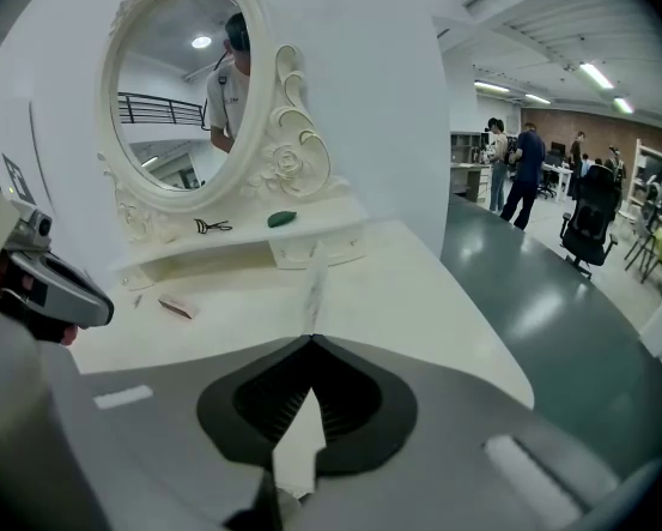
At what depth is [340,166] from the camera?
0.373 m

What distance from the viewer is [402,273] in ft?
0.953

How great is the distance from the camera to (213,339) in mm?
230

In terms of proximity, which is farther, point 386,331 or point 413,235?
point 413,235

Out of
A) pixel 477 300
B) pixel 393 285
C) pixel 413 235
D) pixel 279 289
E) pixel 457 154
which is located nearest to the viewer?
pixel 393 285

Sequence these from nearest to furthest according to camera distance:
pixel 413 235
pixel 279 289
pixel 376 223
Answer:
pixel 279 289, pixel 413 235, pixel 376 223

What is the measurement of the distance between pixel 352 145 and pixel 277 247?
0.278m

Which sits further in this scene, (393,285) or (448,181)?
(448,181)

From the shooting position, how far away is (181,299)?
1.031ft

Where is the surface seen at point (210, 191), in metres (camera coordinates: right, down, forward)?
(-0.272, -0.163, 0.333)

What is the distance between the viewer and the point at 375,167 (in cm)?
38.4

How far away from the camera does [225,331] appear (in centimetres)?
24.2

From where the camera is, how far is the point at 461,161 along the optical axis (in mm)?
2670

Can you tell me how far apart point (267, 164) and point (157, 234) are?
40.4 centimetres

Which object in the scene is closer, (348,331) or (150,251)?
(348,331)

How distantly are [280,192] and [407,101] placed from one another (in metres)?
0.359

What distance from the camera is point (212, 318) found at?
0.870ft

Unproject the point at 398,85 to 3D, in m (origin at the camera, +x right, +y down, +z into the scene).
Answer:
(0.157, -0.385, 0.275)

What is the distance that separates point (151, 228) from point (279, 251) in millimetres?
441

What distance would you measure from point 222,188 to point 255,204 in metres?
0.084

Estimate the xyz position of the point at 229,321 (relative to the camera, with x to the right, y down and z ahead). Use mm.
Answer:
(-158, 92, 256)

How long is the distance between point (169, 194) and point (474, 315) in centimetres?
65.1

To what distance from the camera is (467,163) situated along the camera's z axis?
262.3 centimetres
